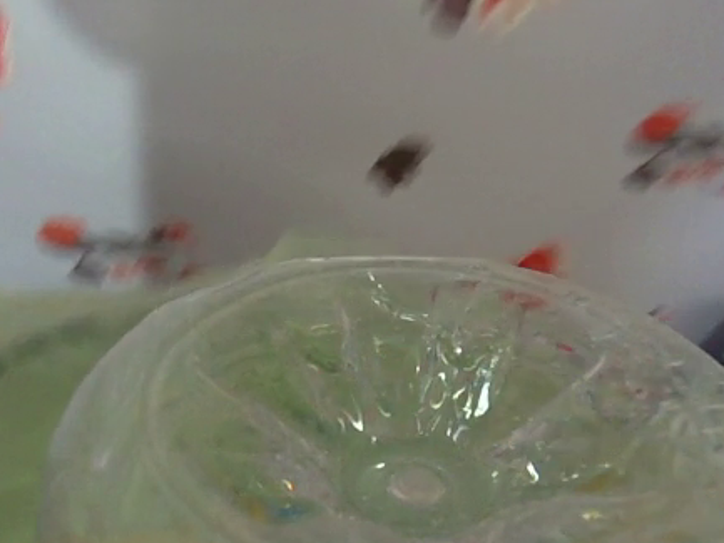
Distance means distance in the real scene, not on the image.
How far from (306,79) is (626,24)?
0.183 meters

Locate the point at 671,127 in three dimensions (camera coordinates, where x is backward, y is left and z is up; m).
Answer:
(-0.428, -0.204, 0.094)

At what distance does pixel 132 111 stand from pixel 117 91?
0.046 feet

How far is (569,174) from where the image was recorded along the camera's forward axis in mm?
453

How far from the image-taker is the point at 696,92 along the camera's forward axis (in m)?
0.409

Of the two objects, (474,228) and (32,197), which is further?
(474,228)

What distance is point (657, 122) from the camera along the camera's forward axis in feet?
1.393

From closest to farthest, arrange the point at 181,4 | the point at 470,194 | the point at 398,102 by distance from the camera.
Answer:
1. the point at 181,4
2. the point at 398,102
3. the point at 470,194

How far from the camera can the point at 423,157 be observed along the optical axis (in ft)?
1.423

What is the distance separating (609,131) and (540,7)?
10.6cm

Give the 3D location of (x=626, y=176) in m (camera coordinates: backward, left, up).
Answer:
(-0.458, -0.186, 0.067)

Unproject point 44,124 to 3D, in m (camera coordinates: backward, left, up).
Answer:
(-0.396, 0.184, 0.084)

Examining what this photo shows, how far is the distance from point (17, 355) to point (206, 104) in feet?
0.713

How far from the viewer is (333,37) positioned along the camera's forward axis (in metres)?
0.366

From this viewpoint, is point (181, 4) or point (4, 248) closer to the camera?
point (181, 4)

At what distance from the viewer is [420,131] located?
0.417 metres

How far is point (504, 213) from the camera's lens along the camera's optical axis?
47.7cm

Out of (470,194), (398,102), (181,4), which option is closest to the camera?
(181,4)

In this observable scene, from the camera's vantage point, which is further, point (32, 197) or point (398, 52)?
point (32, 197)

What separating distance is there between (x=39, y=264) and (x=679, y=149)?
0.456 m

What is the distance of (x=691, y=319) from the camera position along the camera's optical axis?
1.968 feet

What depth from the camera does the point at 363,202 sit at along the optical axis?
46.1cm

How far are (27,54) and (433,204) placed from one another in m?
0.258
